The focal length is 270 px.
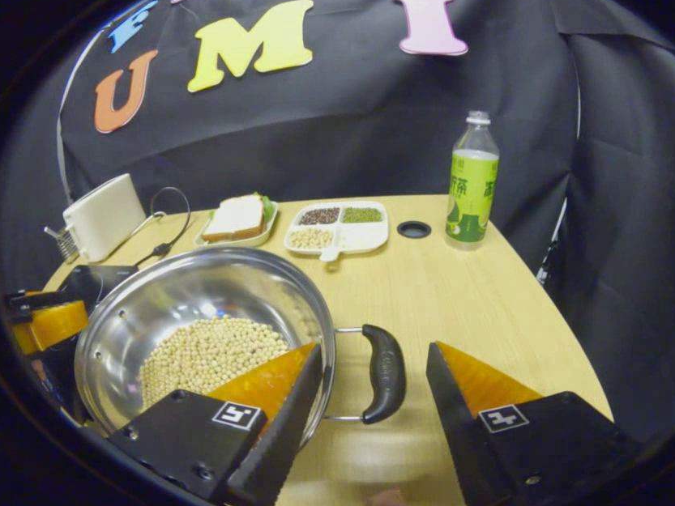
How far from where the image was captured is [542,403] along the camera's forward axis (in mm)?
56

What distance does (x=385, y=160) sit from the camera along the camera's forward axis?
599mm

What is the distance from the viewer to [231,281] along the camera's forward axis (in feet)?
0.874

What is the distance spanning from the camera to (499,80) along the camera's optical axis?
411 mm

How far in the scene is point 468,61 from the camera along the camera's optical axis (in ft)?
1.320

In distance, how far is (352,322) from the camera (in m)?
0.261

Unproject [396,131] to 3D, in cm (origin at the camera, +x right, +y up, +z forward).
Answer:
(13.2, 33.0, 55.1)

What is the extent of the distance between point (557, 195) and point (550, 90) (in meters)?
0.353

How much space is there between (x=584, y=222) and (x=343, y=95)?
2.374 feet

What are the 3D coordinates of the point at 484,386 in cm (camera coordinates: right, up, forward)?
(6.0, -6.6, 8.5)

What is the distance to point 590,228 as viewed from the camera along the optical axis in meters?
0.430

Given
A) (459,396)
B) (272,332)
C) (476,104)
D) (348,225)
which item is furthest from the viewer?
(476,104)

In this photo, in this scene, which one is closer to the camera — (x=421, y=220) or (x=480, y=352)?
(x=480, y=352)

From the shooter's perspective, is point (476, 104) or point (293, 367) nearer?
point (293, 367)

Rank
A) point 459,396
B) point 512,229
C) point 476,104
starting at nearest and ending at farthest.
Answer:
point 459,396 < point 476,104 < point 512,229

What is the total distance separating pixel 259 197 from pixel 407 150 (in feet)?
1.214

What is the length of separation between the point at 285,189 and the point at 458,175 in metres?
0.480

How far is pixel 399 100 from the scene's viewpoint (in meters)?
0.503

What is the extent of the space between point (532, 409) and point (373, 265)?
28.6 centimetres

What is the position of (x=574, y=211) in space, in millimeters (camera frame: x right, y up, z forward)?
(644, 129, 487)

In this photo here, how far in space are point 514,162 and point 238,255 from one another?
0.666 m

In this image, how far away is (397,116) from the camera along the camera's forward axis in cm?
52.7

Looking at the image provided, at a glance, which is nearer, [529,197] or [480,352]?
[480,352]
